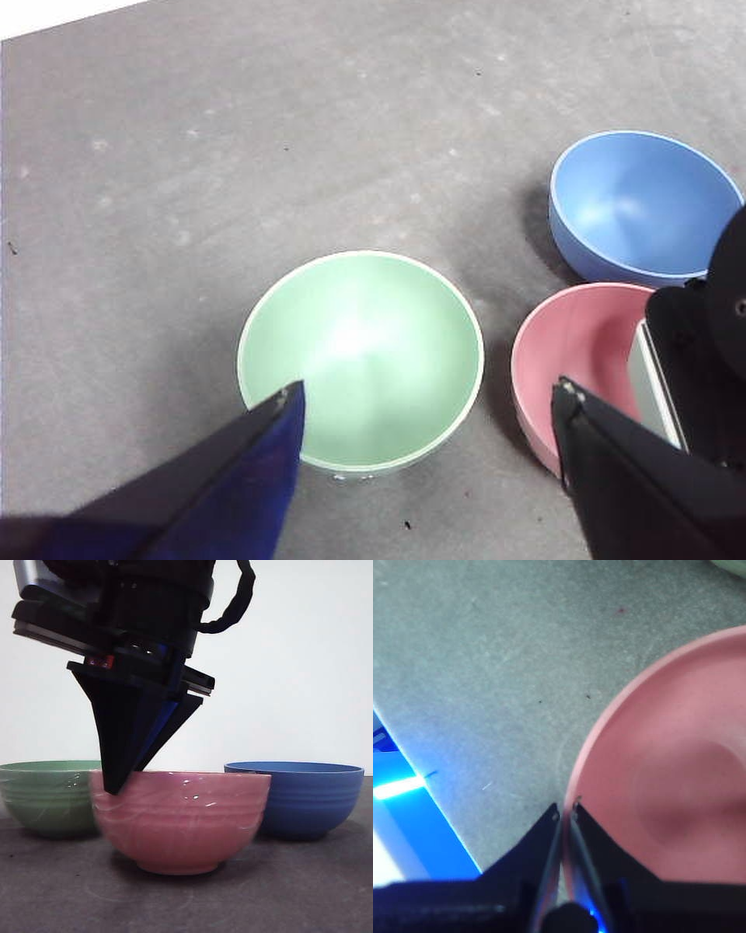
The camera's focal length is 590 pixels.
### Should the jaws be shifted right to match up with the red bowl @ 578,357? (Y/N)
Y

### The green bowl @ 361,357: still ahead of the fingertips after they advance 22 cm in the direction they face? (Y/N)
Y

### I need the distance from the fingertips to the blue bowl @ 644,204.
44.6 cm

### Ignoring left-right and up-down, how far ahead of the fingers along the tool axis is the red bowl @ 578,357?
28.4 cm

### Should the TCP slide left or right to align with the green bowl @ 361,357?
left

